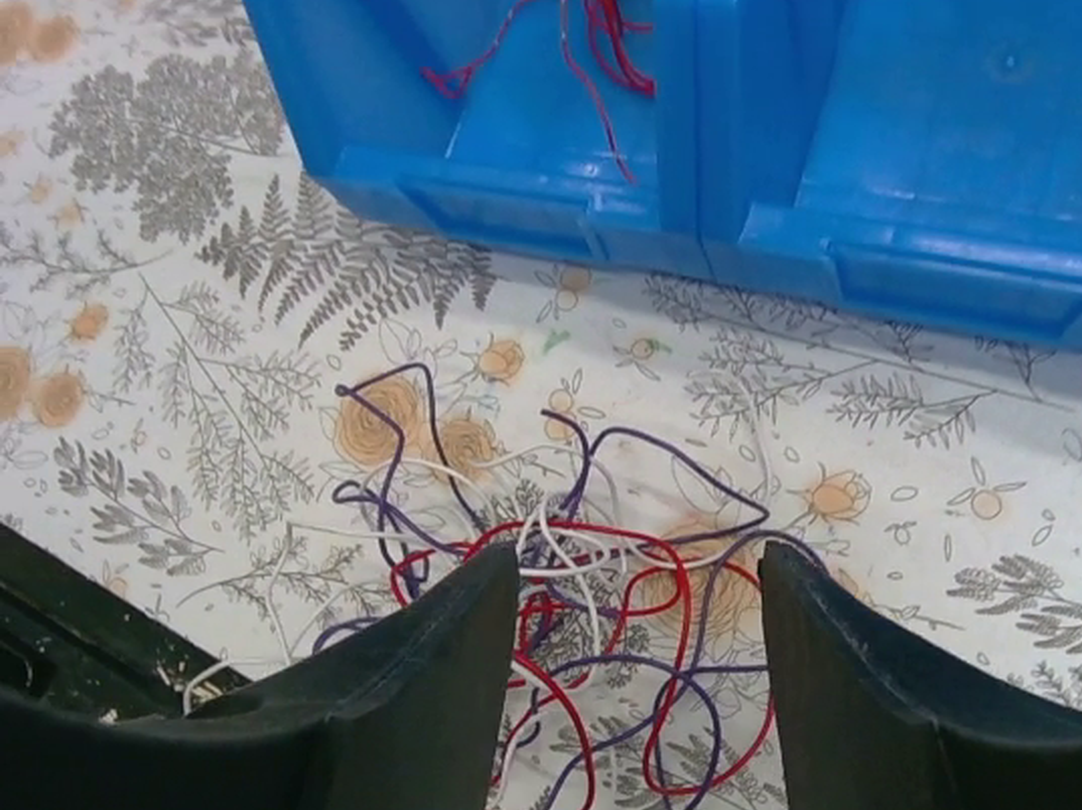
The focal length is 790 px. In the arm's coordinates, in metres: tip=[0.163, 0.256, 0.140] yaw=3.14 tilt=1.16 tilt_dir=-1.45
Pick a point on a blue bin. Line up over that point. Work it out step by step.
Blue bin: at (1032, 156)
Where the gripper would land: (743, 615)
Gap right in the picture ≈ 0.108 m
Gap up in the picture ≈ 0.156 m
Picture right, in the arm's axes = (cos(yaw), sin(yaw)) = (cos(3.14), sin(3.14)) = (-1.000, 0.002)
Picture up, in the arm's axes = (-sin(yaw), cos(yaw)) = (-0.002, -1.000)
Move = gap right * picture right + gap up * picture up = 0.108 * (-1.000, 0.002) + 0.156 * (-0.002, -1.000) = (-0.108, -0.156) m
New position = tip + move = (0.163, 0.256) + (-0.108, -0.156) = (0.055, 0.100) m
Length of the move = sqrt((-0.108)^2 + (-0.156)^2) = 0.190 m
Lined up already (within 0.02 m)? 0.190 >= 0.02, so no
